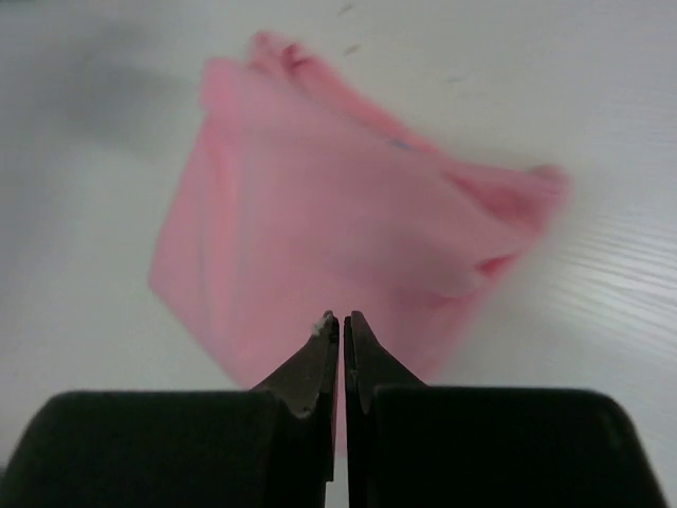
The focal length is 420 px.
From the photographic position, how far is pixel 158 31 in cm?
32.9

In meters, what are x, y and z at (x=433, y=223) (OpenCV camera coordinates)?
(0.054, -0.021, 0.241)

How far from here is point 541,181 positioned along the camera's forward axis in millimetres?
219

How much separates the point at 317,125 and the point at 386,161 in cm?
5.4

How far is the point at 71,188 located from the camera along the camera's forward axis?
387mm

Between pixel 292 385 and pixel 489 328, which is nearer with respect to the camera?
pixel 292 385

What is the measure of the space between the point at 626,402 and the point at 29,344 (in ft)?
1.695

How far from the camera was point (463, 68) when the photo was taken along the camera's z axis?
233mm

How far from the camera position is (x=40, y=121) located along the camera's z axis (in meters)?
0.400

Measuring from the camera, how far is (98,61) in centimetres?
36.0

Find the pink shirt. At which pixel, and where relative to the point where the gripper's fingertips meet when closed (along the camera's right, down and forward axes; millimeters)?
(339,212), offset (2, -54, 119)

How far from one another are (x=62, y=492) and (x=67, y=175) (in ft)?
1.438

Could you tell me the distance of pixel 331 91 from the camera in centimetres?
26.7

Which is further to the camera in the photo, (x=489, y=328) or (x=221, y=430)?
(x=489, y=328)

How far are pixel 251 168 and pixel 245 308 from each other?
0.100m

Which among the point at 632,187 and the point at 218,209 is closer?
the point at 632,187

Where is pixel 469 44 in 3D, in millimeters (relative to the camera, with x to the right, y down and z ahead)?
(73, -121, 231)

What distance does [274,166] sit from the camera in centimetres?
28.6
